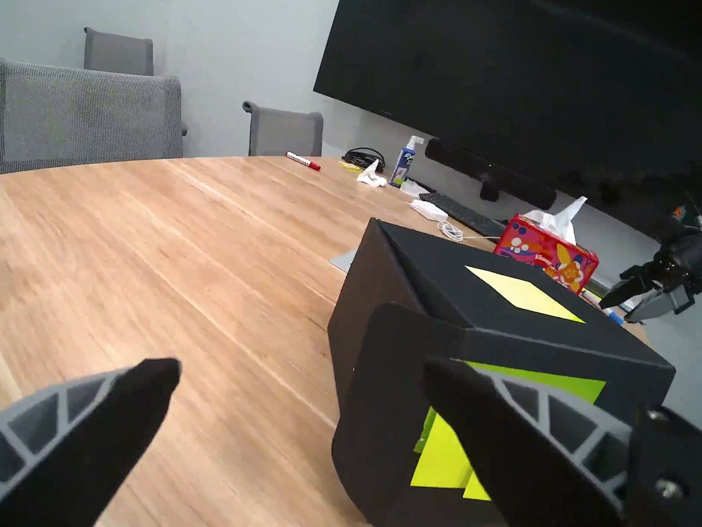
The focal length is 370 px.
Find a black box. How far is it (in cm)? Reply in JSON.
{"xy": [400, 287], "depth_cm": 28.4}
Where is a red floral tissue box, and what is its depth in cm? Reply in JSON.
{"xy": [568, 264], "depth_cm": 82.4}
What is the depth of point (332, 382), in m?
0.381
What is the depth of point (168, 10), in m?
2.119
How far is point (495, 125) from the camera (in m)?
1.152
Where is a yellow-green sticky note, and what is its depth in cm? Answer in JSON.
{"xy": [444, 465], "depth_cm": 20.9}
